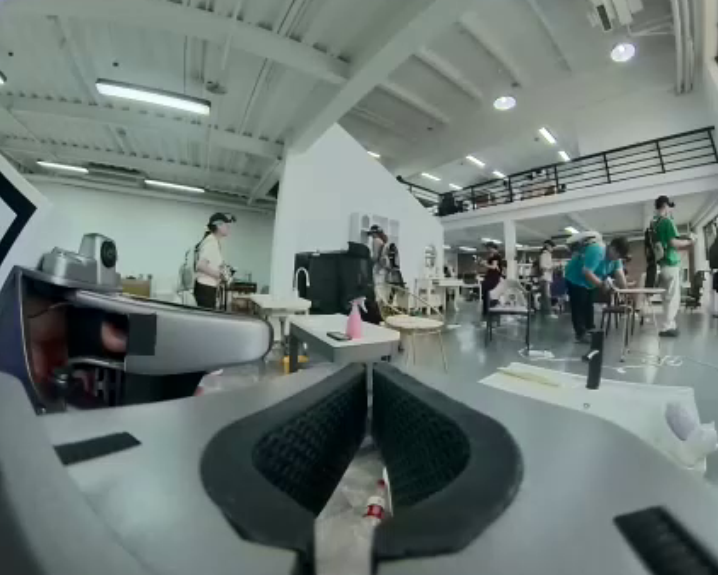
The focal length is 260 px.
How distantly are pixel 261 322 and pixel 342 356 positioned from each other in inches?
43.90

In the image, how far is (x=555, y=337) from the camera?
2861 millimetres

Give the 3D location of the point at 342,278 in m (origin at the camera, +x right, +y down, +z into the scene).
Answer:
(-0.175, -0.098, 2.793)

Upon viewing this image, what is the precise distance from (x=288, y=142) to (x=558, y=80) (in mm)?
6597

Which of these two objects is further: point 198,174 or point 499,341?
point 198,174

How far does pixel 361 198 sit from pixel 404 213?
44.14 inches

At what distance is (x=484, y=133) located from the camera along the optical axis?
6.18 m

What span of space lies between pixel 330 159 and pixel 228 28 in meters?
2.96

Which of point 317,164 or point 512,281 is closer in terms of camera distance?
point 512,281

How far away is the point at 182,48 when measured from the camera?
4.513ft

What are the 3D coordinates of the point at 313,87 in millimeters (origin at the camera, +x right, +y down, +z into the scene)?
(-467, -1923, 2037)

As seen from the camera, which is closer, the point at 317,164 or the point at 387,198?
the point at 317,164

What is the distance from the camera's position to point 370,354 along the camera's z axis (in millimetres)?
1311

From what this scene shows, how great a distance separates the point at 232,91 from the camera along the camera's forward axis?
2.04 m

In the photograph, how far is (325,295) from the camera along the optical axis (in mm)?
3025

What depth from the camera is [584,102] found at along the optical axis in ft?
12.38

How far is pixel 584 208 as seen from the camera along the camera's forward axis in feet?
14.14

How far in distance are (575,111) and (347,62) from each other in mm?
6169

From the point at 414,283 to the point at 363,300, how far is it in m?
4.04

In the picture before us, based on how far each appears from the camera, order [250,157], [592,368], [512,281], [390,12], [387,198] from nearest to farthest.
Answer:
[592,368] < [390,12] < [512,281] < [250,157] < [387,198]

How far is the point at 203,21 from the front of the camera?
3.345ft

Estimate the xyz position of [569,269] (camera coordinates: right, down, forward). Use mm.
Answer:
(2595, -124, 2666)

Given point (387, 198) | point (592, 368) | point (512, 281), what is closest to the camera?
point (592, 368)
